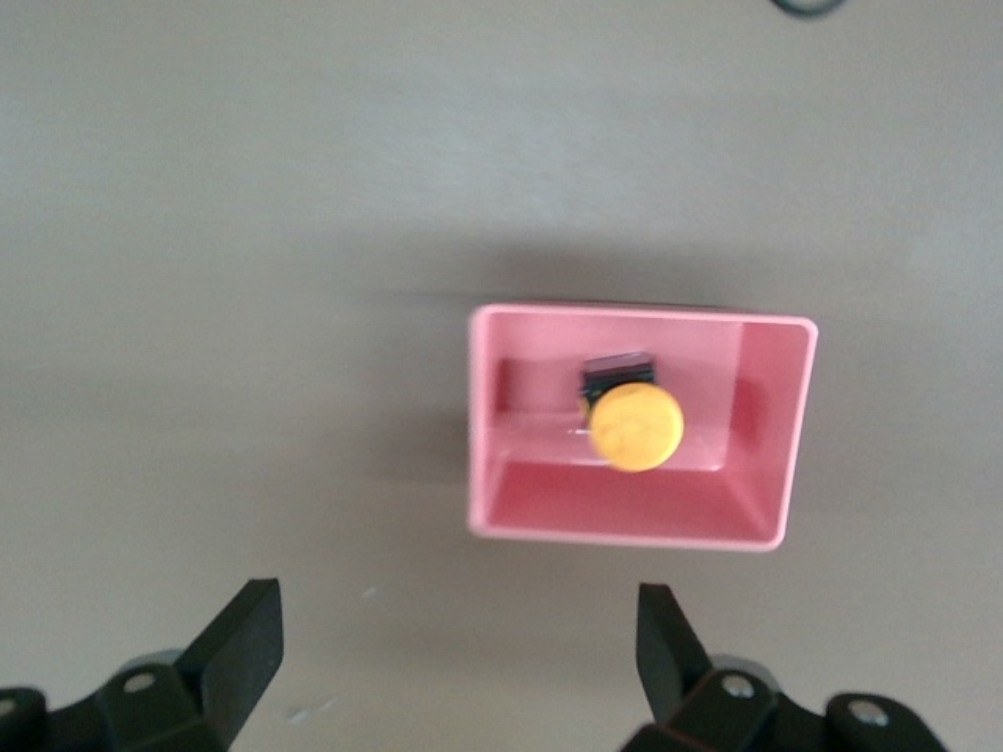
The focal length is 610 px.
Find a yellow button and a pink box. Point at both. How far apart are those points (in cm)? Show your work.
Yellow button: at (635, 422), depth ≈ 25.9 cm
Pink box: at (737, 368), depth ≈ 32.9 cm
Difference in the image plane ≈ 7.4 cm
Depth difference = 32.9 - 25.9 = 7.0 cm
Total distance = √(difference in the image plane² + depth difference²) = √(7.4² + 7.0²) = 10.2 cm
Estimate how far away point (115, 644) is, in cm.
40.2
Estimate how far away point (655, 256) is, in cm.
31.8
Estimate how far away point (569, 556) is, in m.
0.37
